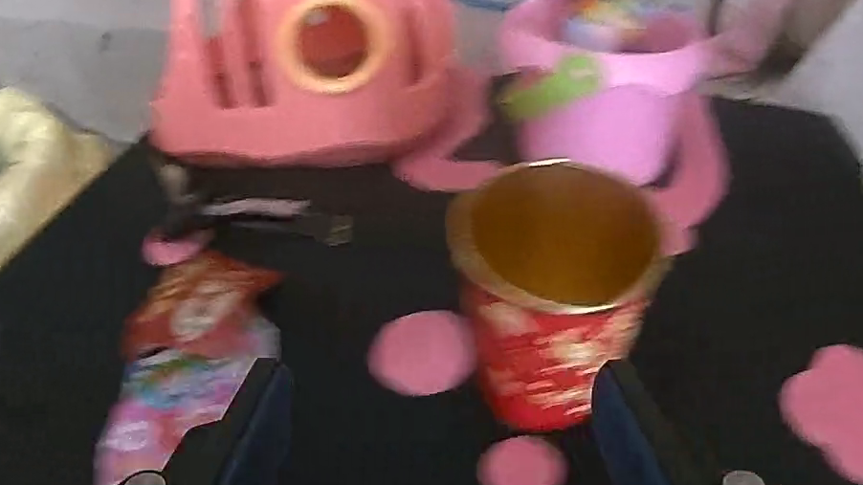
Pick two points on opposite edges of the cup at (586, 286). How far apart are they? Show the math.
Actual size ~ 6.1 cm
Edge pixels: (466, 312), (666, 270)
Size in the image = sqrt((666 - 466)**2 + (312 - 270)**2) = 204 px
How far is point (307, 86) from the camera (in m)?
0.309
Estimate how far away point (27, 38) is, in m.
1.002
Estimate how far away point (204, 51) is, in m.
0.306
